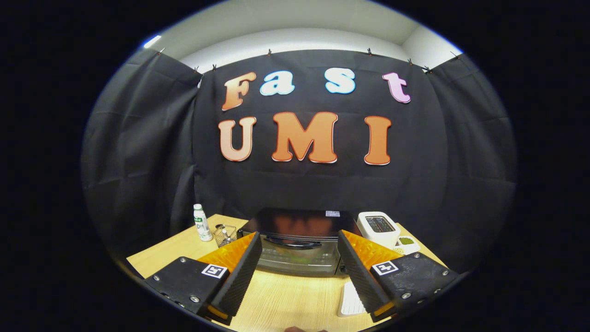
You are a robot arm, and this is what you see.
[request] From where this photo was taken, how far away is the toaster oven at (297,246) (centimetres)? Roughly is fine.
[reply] ~28cm
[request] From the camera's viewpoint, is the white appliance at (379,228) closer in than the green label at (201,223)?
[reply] Yep
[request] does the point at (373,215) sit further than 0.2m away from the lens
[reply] Yep
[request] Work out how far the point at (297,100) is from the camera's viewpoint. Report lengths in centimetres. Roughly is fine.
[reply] ~74cm
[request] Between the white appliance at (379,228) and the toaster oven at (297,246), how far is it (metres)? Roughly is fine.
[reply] ~0.27m
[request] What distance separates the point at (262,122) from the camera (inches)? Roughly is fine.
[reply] ~31in
